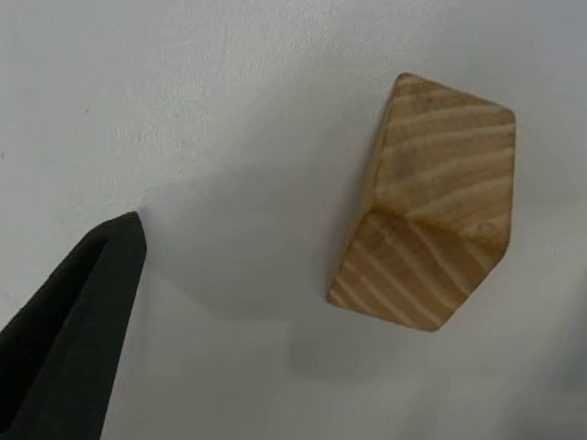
> So how far away from us is the small light-wood triangular wedge seen at <426, 204> in this picture in inches?
4.2
> What distance separates pixel <72, 377> from the camera in inches?
3.5
> What depth does the camera see pixel <88, 284> at in inches?
3.9
> what is distance between pixel <195, 55> and the small light-wood triangular wedge seen at <426, 204>
[inches]
2.1
> For this image, determine the depth of pixel <195, 55>. [inches]
5.0
> Guess how far pixel <458, 345> is from the lens. [inches]
5.2
